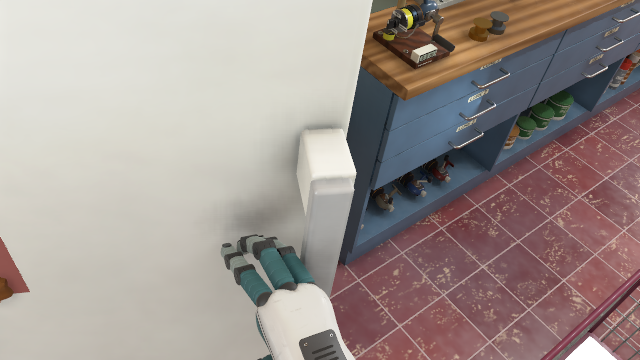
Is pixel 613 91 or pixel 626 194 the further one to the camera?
pixel 613 91

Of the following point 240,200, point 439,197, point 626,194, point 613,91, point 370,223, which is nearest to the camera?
point 240,200

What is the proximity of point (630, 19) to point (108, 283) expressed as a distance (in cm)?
233.8

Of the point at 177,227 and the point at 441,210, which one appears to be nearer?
the point at 177,227

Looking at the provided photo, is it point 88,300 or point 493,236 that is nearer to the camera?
point 88,300

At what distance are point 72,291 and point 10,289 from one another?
0.06m

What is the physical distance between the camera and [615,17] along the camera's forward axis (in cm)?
204.7

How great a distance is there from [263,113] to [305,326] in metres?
0.17

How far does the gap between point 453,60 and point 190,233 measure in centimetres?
119.0

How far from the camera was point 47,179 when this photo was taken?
1.434 ft

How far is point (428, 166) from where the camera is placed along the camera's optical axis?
2.30 meters

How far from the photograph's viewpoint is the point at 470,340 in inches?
76.03

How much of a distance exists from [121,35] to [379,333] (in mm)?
1717

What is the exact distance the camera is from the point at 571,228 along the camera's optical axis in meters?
2.35

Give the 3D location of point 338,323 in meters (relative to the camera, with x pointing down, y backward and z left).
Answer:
(0.513, -1.921, -0.066)

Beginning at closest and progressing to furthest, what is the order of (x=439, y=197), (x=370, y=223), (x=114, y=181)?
(x=114, y=181) → (x=370, y=223) → (x=439, y=197)

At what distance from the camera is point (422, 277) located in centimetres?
209.5

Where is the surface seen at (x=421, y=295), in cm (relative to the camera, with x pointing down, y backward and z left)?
(43.8, -203.8, -38.5)

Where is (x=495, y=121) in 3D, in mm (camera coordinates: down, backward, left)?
(-217, -1994, -651)

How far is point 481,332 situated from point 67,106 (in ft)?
6.07

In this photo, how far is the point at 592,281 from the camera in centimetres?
216.9

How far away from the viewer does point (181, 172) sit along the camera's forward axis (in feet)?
1.51

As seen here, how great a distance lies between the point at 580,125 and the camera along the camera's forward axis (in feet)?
9.41
